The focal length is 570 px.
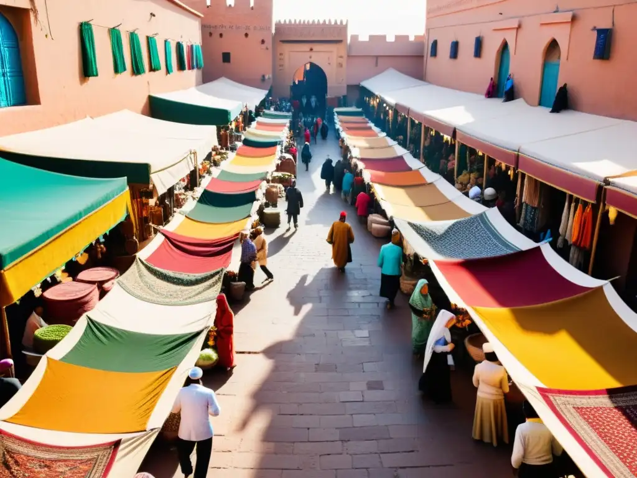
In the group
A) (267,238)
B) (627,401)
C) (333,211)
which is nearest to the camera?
(627,401)

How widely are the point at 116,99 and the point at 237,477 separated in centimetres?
927

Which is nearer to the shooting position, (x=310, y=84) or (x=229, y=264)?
(x=229, y=264)

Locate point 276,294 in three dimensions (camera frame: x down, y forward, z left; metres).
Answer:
(0.94, 9.70, 0.71)

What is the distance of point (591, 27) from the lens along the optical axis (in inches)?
407

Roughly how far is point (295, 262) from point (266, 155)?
5917 mm

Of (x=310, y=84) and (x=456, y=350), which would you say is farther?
(x=310, y=84)

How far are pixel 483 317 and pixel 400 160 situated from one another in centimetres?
898

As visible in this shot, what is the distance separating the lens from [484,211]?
8734mm

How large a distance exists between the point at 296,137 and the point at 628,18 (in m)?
19.7

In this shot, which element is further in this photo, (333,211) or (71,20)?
(333,211)

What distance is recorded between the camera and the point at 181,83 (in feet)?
62.0

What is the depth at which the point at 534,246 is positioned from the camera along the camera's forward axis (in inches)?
280

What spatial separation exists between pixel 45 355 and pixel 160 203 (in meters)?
5.46

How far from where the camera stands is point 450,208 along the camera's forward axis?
32.6 ft

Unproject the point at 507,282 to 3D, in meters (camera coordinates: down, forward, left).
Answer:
(0.50, 6.62, -2.20)

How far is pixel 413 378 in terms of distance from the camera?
279 inches

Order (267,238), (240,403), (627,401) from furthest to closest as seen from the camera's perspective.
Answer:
1. (267,238)
2. (240,403)
3. (627,401)

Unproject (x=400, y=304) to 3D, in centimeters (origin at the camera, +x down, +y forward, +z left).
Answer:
(106, 924, -133)

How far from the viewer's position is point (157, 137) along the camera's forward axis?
10.6 metres

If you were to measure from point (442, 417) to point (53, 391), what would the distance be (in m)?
3.95

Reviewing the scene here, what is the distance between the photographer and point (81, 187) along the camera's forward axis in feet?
23.3

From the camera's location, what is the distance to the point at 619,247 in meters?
7.70
